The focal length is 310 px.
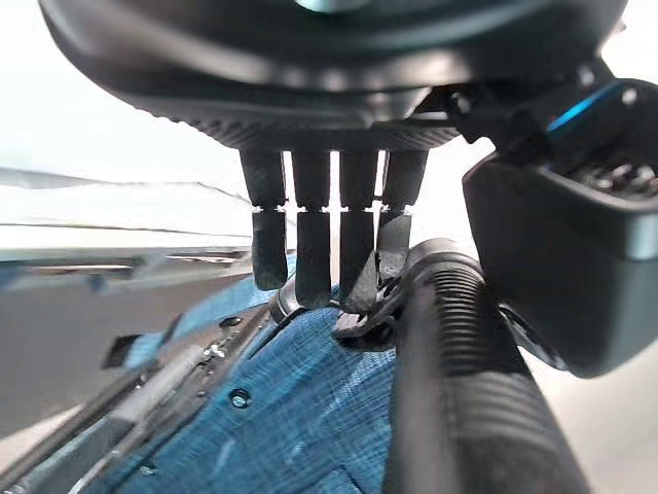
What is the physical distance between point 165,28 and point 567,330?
0.309 ft

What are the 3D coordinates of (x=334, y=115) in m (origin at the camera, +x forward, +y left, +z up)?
(0.066, 0.002, 0.030)

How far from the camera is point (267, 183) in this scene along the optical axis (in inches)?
4.46

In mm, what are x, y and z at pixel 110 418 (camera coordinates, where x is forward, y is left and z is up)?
(197, 149, -102)

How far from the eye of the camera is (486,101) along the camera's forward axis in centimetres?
6.3

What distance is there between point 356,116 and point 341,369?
13.6cm

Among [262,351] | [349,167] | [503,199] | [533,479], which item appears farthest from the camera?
[262,351]

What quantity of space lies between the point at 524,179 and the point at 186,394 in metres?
0.22

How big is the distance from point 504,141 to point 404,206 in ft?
0.17

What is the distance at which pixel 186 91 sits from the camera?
0.190 feet

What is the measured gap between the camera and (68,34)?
0.161 feet

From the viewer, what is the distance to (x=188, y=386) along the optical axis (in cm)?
20.6

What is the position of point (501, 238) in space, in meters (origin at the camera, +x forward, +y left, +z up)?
(0.072, -0.036, 0.005)

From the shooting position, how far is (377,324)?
0.368ft

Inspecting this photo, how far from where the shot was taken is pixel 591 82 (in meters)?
0.06

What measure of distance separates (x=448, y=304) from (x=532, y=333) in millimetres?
23

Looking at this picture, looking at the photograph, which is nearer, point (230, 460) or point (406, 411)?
point (406, 411)

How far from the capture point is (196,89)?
0.06 metres

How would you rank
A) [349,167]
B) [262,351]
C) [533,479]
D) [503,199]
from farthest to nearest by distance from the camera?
1. [262,351]
2. [349,167]
3. [503,199]
4. [533,479]

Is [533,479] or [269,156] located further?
[269,156]

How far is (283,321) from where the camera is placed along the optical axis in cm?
19.7

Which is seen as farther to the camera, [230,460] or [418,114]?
[230,460]

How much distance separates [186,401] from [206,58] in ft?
0.68
